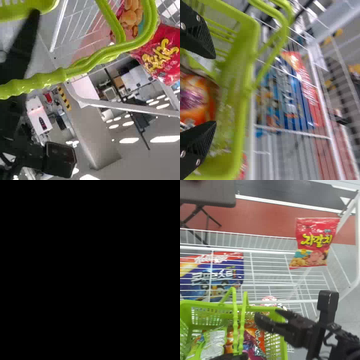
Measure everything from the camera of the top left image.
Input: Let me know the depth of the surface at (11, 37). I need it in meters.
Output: 2.46 meters, roughly.
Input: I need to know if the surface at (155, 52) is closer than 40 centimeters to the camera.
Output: no
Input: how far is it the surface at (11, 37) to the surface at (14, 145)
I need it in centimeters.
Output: Around 235 centimeters.
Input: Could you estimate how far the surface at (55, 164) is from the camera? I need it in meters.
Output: The depth is 0.32 meters.
